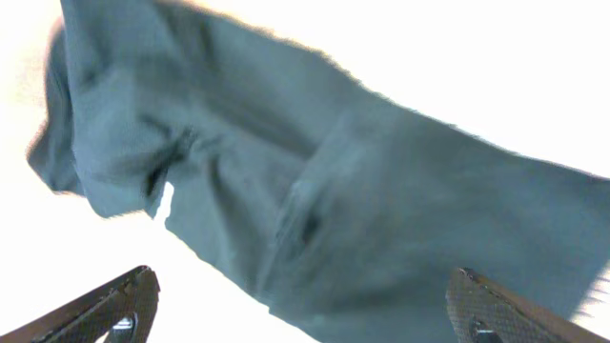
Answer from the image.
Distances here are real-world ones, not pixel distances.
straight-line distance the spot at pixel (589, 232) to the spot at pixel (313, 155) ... 6.1 in
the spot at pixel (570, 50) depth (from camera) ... 6.7 in
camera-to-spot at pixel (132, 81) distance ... 7.4 in
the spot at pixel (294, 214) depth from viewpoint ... 7.9 in
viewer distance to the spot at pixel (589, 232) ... 6.4 in
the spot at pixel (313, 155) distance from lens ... 8.0 in
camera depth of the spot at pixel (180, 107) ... 7.7 in
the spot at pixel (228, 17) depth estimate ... 9.7 in
